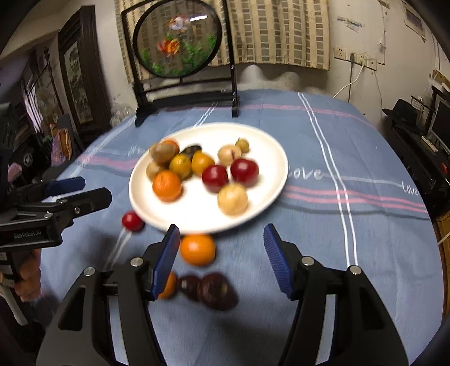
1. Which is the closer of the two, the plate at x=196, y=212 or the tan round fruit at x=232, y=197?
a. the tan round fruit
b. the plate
a.
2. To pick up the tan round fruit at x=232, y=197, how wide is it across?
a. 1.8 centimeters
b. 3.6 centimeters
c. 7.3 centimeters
b.
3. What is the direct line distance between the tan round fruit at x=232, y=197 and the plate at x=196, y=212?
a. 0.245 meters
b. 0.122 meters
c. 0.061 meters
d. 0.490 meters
c.
